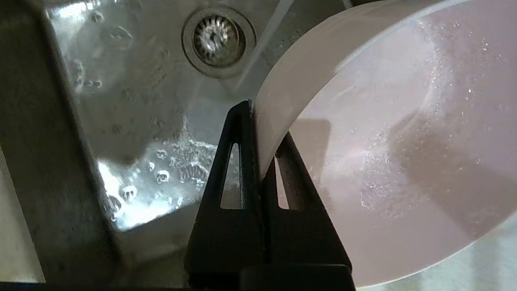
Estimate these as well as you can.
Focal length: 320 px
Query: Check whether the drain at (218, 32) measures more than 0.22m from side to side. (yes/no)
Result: No.
